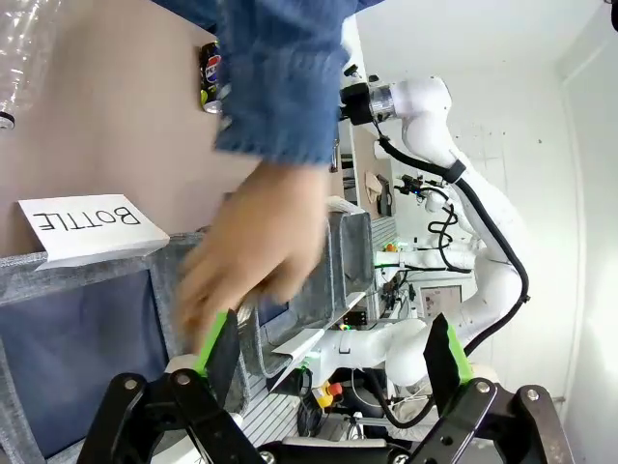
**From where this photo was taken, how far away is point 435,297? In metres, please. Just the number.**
2.854

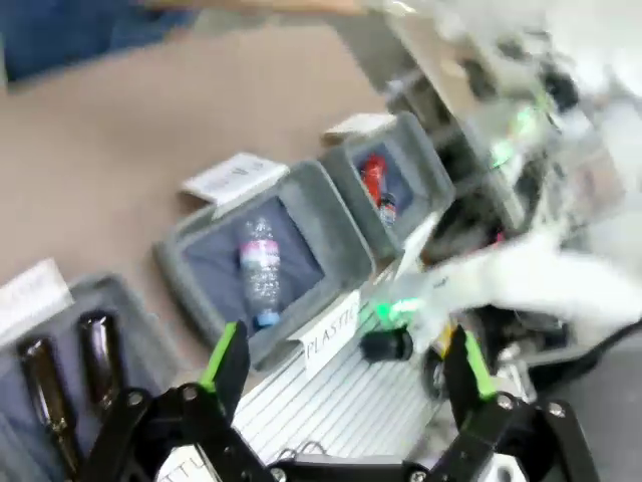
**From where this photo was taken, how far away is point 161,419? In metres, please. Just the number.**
0.086

